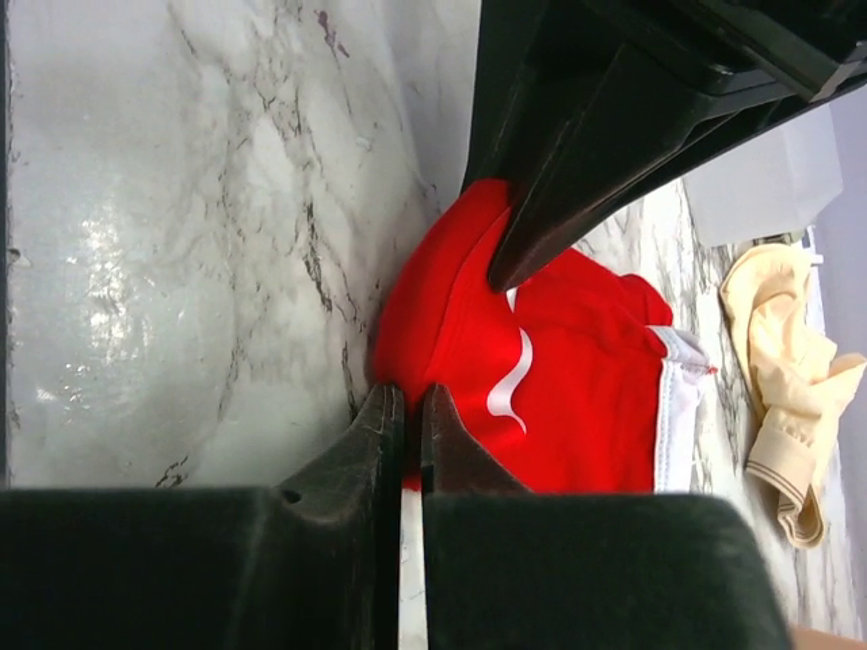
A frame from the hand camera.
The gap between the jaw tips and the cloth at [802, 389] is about 33.0 cm.
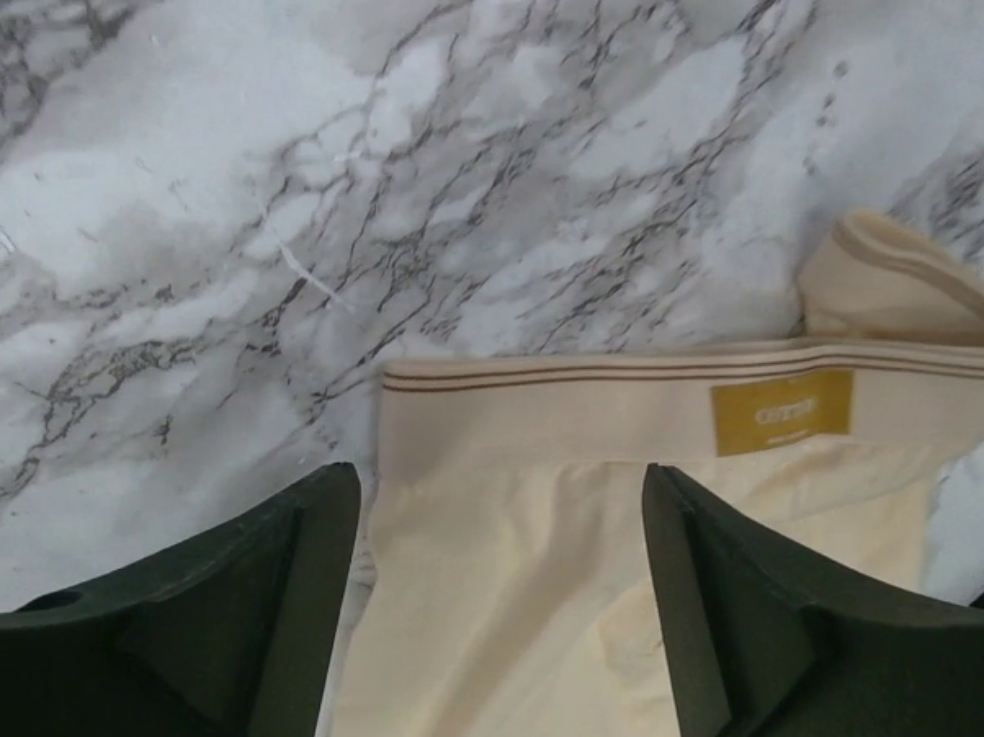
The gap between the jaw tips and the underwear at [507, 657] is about 10.7 cm.
